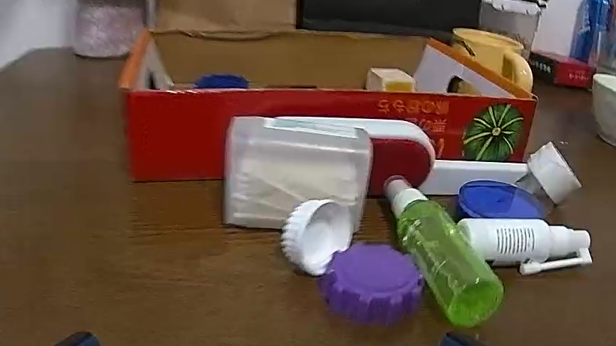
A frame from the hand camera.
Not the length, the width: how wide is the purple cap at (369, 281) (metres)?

0.053 m

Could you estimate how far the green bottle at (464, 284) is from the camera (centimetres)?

24.9 cm

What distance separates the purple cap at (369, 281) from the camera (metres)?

0.263 m

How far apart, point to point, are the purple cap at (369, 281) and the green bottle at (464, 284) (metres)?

0.048 m

